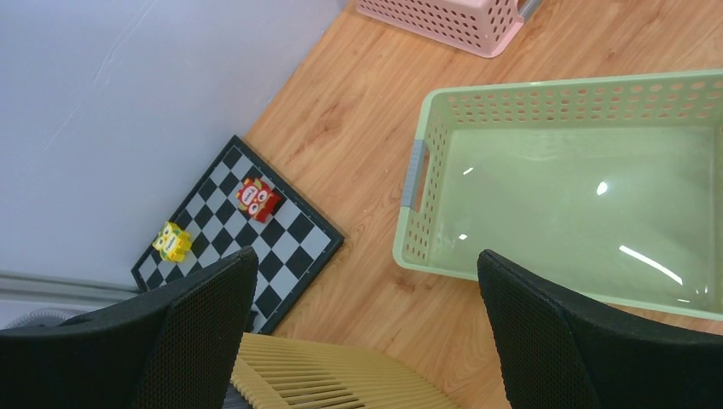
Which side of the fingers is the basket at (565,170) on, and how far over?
Right: 8.7 in
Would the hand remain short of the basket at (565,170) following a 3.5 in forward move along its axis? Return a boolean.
True
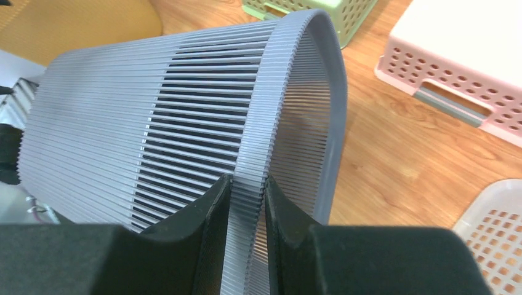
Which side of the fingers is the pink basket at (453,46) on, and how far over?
Right: 8.1 in
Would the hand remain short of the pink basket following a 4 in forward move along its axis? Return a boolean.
True
